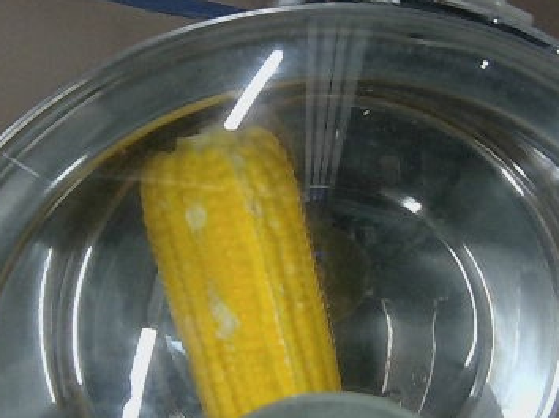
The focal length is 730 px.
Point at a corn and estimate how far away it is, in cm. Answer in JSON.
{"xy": [223, 204], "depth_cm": 22.7}
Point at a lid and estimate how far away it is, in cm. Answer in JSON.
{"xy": [542, 283], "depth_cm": 26.5}
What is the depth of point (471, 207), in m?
0.271
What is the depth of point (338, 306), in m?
0.299
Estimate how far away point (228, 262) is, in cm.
23.1
